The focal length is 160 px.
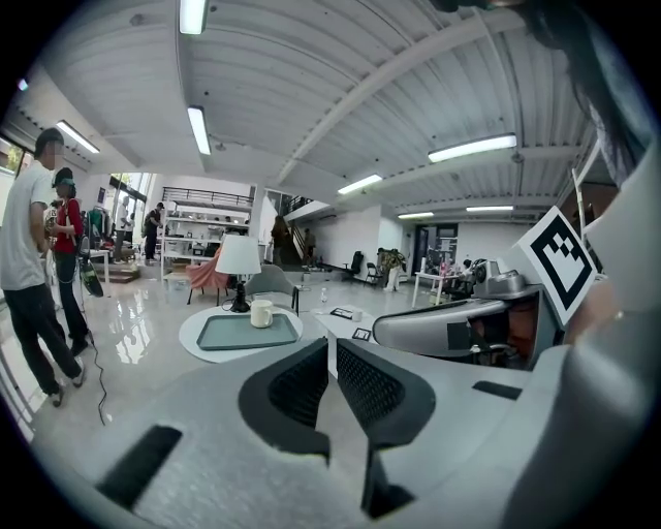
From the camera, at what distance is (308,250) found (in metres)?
5.603

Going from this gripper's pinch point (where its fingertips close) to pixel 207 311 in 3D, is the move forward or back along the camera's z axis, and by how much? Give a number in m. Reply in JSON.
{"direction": "forward", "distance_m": 0.480}

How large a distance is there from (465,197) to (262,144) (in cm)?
503.1

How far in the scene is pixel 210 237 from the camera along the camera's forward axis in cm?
292.9

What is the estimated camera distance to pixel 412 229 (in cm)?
535.2

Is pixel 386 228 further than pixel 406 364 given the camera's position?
Yes

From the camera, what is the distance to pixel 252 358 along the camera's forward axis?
7.1cm

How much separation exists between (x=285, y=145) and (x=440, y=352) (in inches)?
131.89

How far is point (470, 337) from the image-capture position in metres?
0.082

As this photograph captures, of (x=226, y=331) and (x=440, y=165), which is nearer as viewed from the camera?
(x=226, y=331)

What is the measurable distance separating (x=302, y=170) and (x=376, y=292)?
358.4cm

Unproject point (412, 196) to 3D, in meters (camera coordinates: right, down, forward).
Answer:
(2.366, -1.958, 4.061)

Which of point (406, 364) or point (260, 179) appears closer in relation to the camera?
point (406, 364)

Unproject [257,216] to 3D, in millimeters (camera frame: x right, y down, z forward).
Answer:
(-1822, -1171, 3565)

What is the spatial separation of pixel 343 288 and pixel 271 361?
13.636 ft

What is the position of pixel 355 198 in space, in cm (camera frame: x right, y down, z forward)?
(76.5, -204.7, 467.8)

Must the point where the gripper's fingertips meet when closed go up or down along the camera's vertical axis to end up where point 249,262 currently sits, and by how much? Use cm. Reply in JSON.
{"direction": "up", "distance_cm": 5.7}

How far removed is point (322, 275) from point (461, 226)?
16.977 ft

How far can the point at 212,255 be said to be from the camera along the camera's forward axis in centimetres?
302.8

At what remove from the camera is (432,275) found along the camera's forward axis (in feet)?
8.889

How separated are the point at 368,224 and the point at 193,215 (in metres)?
4.852

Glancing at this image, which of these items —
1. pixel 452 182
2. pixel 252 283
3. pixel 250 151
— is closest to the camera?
pixel 252 283

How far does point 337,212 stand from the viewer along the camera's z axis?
5.575 metres

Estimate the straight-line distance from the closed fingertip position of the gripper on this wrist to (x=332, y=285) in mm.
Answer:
4337

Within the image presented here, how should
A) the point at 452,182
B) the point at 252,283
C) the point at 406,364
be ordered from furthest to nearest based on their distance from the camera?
1. the point at 452,182
2. the point at 252,283
3. the point at 406,364

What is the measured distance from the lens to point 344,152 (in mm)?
2559

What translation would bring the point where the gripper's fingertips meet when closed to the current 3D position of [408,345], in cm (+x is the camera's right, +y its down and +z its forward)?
(5.8, 1.7, 0.7)
